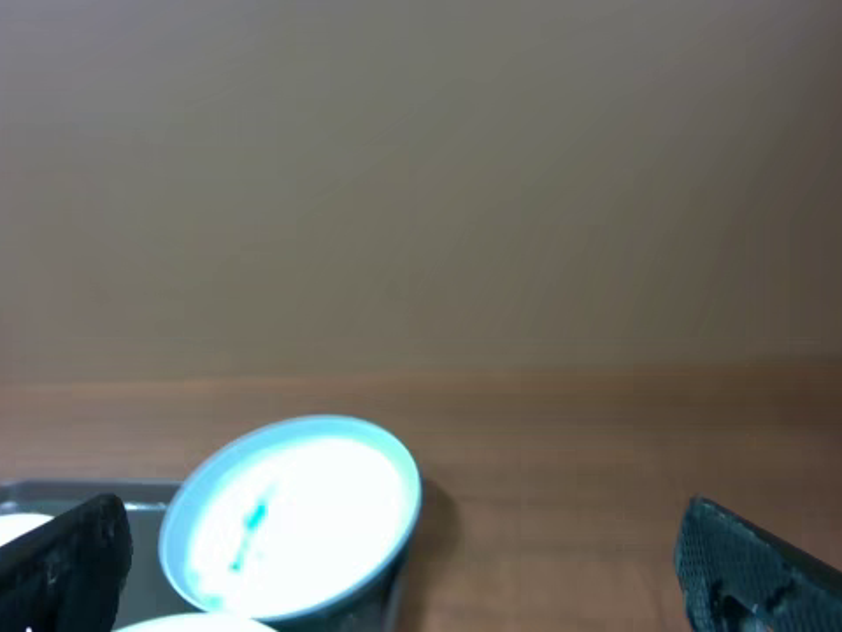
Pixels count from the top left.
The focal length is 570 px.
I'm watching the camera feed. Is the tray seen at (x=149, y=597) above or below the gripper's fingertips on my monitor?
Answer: below
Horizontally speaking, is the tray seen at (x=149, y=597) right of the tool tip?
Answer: no
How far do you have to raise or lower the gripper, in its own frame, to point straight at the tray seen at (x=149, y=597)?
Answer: down 25.9 centimetres
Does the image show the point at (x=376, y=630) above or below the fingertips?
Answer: below
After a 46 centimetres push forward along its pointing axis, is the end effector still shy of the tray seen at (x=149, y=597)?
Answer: no
